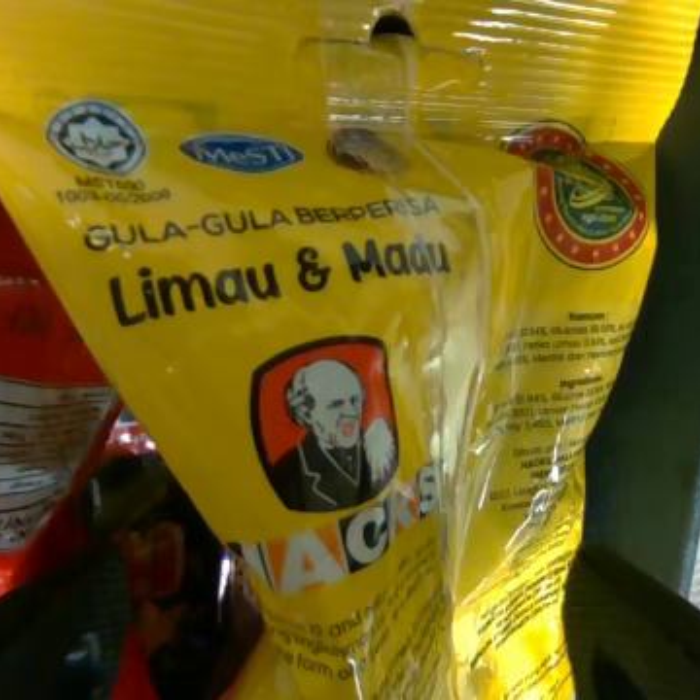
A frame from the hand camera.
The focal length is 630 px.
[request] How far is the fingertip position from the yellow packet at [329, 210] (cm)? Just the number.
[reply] 5.5
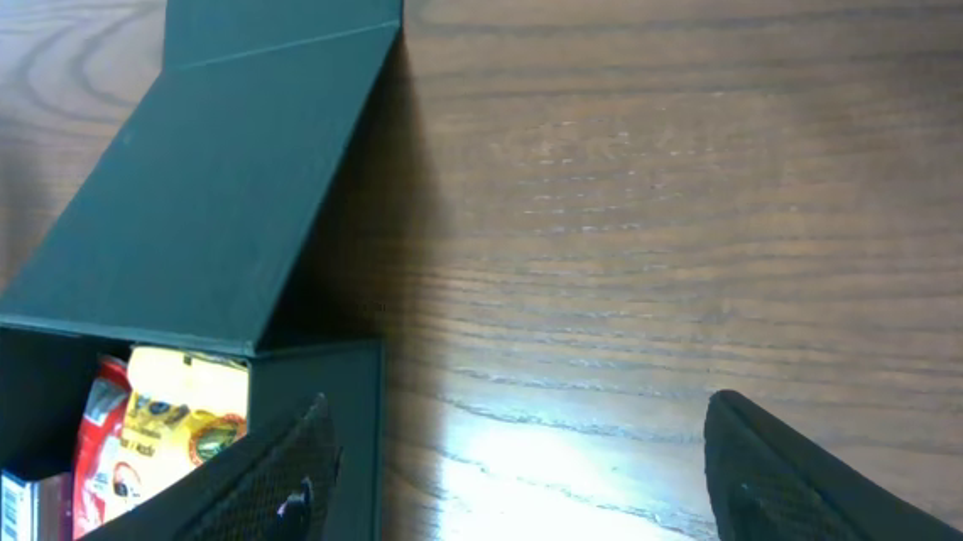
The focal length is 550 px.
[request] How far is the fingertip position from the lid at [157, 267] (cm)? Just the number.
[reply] 23.1
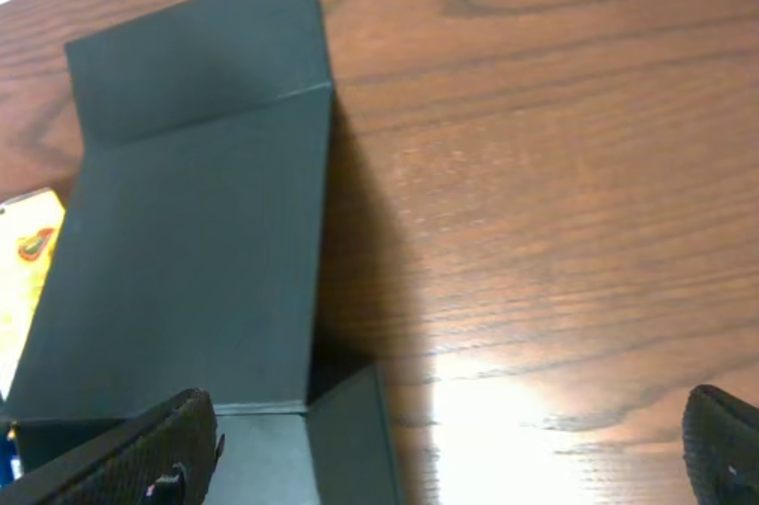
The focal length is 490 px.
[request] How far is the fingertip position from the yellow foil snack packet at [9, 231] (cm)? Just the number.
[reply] 39.9
